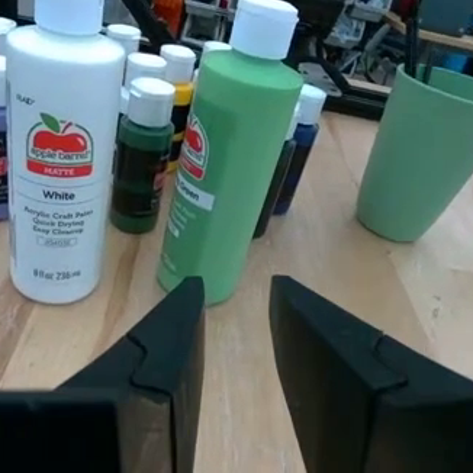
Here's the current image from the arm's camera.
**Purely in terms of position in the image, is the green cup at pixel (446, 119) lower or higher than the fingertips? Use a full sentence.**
In the image, the green cup at pixel (446, 119) appears higher than the fingertips.

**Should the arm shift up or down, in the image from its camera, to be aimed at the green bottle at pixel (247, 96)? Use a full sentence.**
To face the green bottle at pixel (247, 96) head-on, the arm should shift in its camera frame up.

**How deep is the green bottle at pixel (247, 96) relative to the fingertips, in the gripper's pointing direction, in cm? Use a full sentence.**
To be level with the green bottle at pixel (247, 96), the gripper must still advance 11.3 cm.

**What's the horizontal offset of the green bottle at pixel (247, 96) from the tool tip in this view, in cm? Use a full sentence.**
The off-center distance of the green bottle at pixel (247, 96) from the gripper centerline is 1.4 cm to the right.

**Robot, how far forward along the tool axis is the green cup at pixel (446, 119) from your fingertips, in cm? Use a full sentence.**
Projected onto the approach axis, the distance from the fingertips to the green cup at pixel (446, 119) comes to 20.8 cm.

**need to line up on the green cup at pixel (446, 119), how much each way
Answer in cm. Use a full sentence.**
You point straight at the green cup at pixel (446, 119) after moving 15.5 cm to the right and 0.8 cm up.

